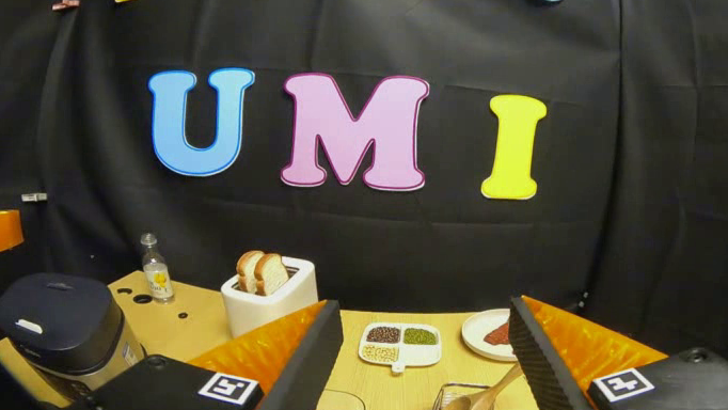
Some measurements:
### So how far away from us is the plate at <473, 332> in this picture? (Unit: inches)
Around 26.2 in.

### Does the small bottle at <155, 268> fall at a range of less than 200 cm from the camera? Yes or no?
Yes

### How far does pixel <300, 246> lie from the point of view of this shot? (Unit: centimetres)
Around 87.9 cm.

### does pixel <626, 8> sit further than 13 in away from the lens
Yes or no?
Yes

